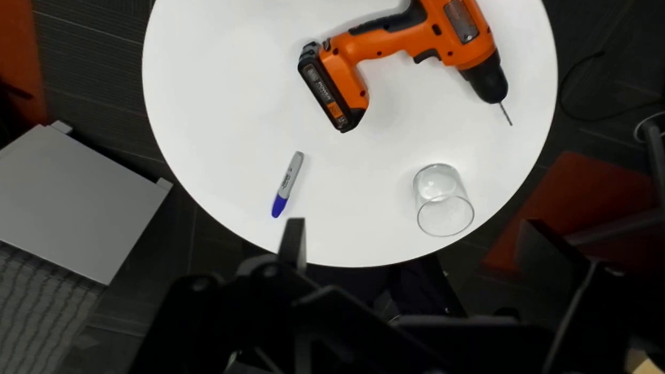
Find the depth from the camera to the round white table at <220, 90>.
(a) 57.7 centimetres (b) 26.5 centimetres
(a) 57.7 centimetres
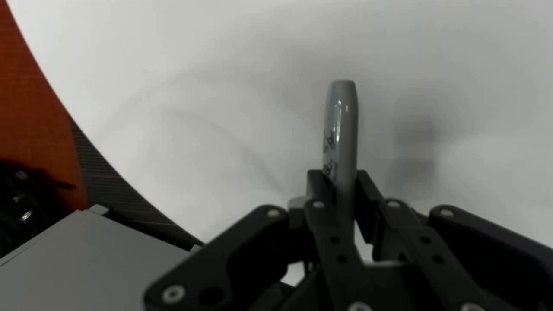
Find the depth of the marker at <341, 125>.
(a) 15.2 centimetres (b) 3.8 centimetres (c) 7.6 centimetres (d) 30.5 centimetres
(a) 15.2 centimetres
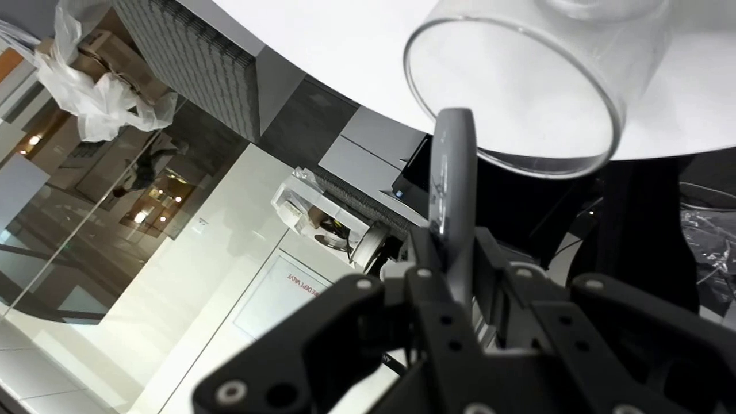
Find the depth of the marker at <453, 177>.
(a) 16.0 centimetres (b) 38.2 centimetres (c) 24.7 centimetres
(a) 16.0 centimetres
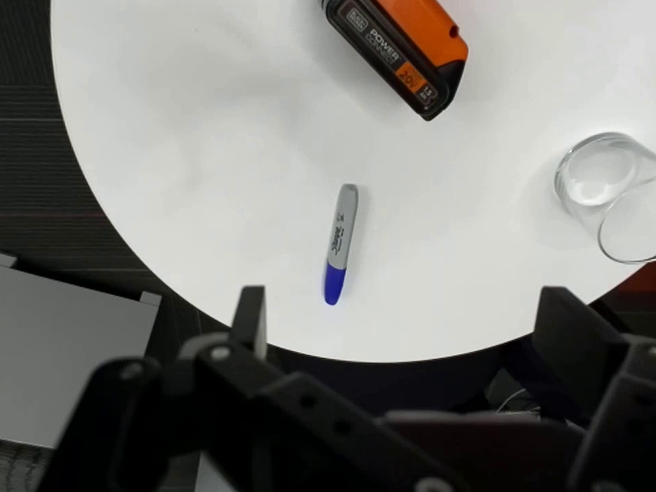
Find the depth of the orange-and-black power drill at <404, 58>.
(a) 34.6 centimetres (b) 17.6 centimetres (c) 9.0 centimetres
(a) 34.6 centimetres
